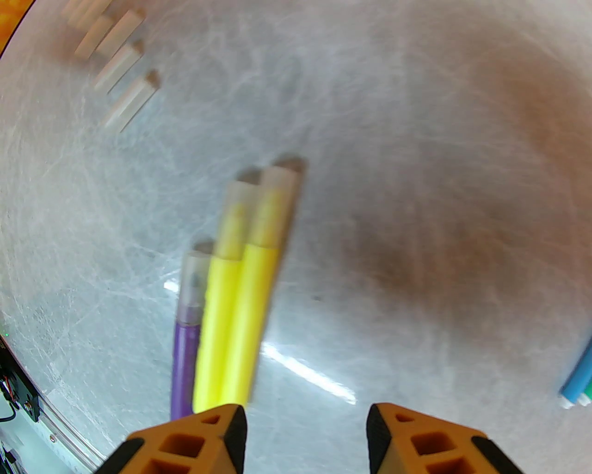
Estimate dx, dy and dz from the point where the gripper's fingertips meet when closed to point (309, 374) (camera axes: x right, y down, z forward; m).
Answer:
(0.003, 0.013, 0.064)

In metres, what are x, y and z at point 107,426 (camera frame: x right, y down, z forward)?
(-0.162, 0.144, 0.190)

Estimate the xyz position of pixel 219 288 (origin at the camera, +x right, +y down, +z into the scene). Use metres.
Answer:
(-0.037, 0.015, 0.140)

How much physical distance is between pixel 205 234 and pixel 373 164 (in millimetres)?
89

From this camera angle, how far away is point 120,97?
0.150m

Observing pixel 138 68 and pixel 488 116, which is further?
pixel 138 68

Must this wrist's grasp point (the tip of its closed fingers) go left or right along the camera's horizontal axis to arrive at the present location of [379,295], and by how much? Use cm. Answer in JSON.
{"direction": "right", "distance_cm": 3.5}

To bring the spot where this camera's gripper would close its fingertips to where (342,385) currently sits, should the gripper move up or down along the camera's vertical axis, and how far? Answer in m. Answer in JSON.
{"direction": "down", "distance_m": 0.019}

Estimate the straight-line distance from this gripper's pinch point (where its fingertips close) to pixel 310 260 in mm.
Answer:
73

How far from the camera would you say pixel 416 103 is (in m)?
0.128

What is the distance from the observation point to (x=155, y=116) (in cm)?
14.8

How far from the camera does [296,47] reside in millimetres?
132

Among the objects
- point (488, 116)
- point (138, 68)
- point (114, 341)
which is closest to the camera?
point (488, 116)

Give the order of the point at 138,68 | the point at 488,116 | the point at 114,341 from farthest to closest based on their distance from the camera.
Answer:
the point at 114,341
the point at 138,68
the point at 488,116

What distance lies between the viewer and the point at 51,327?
0.608 ft

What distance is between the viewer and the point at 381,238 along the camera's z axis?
13.9 cm

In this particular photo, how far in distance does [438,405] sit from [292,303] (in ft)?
0.331

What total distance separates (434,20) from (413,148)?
83 millimetres

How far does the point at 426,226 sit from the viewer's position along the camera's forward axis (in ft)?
0.443

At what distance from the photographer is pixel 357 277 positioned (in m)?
0.143

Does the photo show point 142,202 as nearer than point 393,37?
No

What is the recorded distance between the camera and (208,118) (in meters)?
0.144

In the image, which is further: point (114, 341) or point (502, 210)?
point (114, 341)

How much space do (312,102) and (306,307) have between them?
98 millimetres

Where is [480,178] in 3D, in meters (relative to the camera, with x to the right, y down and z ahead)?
(0.087, -0.037, 0.128)

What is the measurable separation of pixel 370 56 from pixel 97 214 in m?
0.181

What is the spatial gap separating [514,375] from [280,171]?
0.566ft
